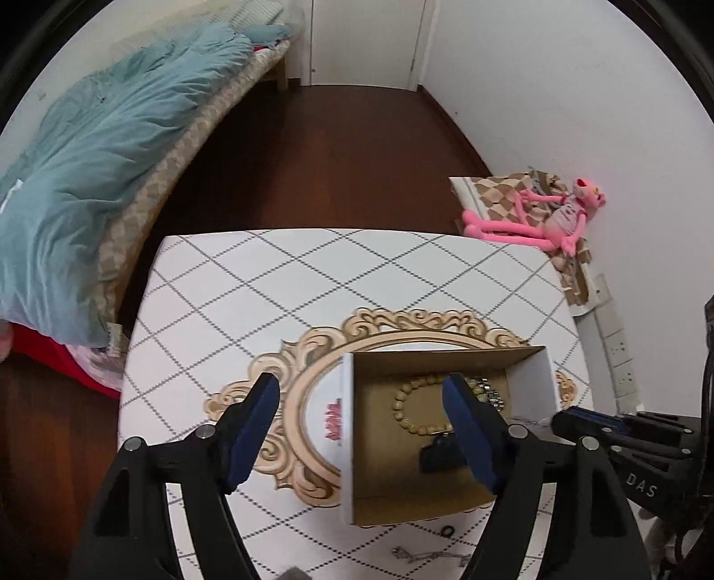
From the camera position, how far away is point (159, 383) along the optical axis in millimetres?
219

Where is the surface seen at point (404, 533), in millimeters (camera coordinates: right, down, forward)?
(42, 207, 179)

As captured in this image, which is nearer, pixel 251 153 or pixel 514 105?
pixel 514 105

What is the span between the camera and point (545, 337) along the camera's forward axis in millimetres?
284

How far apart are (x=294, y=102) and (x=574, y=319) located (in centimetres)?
195.6

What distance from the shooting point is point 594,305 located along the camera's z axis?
57.2cm

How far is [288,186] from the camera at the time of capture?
39.53 inches

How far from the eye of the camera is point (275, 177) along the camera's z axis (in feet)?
3.37

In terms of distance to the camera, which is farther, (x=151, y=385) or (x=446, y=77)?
(x=446, y=77)

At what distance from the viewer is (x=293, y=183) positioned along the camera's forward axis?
3.332 feet

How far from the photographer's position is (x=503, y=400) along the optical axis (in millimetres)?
241

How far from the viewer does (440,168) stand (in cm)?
117.9

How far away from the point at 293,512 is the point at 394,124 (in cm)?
174.0

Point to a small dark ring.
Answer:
[447,531]

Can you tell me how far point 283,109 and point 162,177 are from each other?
1.39m

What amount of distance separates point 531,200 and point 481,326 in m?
0.66

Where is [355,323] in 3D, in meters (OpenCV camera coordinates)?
(-0.002, 0.020, 0.273)

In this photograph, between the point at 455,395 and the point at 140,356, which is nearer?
the point at 455,395
